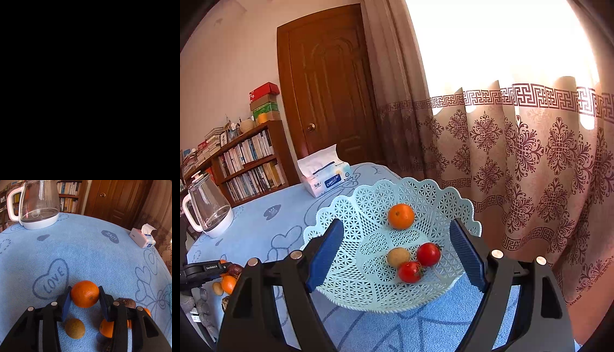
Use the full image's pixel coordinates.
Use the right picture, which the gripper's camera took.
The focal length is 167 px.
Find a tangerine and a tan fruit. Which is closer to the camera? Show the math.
Tangerine: pixel (401, 216), depth ~ 23.3 cm
Tan fruit: pixel (398, 257), depth ~ 17.7 cm
Comparison: 17.7 < 23.3
Closer: tan fruit
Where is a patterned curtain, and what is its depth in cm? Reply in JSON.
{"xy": [532, 168], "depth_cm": 27.5}
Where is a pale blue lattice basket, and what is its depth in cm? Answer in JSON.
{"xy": [354, 211], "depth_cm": 26.6}
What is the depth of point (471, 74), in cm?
43.6
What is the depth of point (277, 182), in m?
1.122
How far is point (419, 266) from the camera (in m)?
0.158
